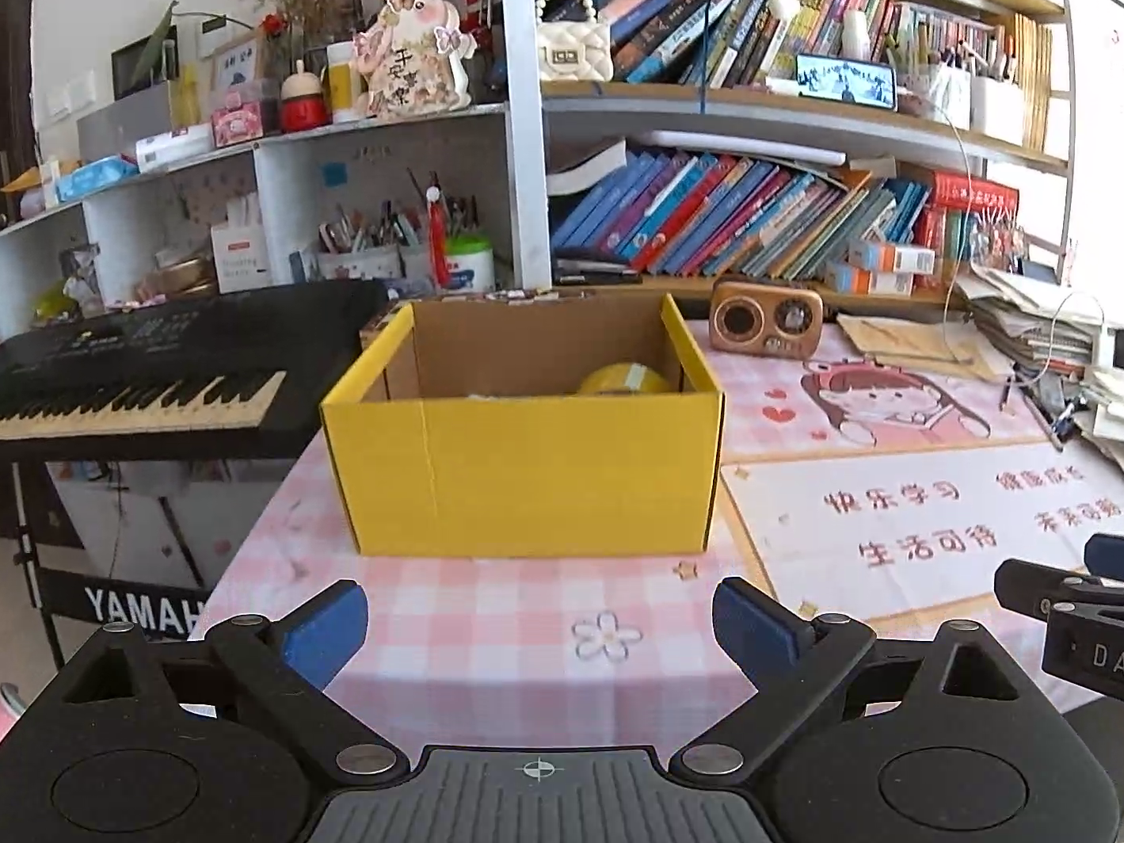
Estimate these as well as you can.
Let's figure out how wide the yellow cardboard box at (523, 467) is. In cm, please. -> 23.8 cm
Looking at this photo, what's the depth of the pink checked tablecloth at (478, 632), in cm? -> 33.2 cm
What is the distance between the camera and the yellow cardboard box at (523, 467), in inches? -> 13.7 in
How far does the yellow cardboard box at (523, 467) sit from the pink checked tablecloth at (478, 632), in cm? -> 10.1 cm
